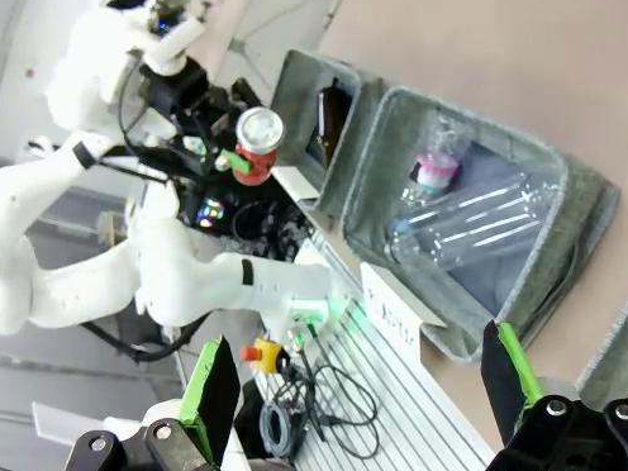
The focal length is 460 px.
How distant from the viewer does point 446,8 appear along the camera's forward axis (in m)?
0.651

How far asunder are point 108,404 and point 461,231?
3.669 m

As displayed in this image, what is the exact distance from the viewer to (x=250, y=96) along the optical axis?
0.561m

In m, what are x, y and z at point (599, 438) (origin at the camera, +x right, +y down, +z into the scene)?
(0.069, 0.050, 0.090)

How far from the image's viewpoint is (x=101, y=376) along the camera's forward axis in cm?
352.8

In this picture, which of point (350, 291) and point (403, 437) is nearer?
point (403, 437)

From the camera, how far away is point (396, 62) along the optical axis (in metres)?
0.732

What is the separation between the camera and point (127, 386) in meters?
3.592

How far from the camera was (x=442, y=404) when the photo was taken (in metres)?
0.693

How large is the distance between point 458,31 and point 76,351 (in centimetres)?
393.6

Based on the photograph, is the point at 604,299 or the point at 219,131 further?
the point at 219,131

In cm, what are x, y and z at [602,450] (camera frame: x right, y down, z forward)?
(6.9, 5.2, 8.8)

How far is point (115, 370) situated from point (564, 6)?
4.042 metres

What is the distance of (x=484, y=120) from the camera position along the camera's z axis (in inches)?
16.78

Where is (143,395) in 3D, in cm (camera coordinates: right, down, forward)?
(-146.7, 135.9, 361.4)

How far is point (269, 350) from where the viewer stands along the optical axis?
107.7 cm

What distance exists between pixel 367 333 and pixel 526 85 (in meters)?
0.545

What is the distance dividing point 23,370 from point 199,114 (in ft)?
11.899

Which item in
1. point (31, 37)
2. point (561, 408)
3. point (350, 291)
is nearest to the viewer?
point (561, 408)

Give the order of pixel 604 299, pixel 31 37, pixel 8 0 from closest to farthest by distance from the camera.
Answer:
pixel 604 299 < pixel 8 0 < pixel 31 37

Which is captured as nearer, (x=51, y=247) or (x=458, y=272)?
(x=458, y=272)

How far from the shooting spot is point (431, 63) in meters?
0.662

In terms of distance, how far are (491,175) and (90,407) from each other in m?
3.717
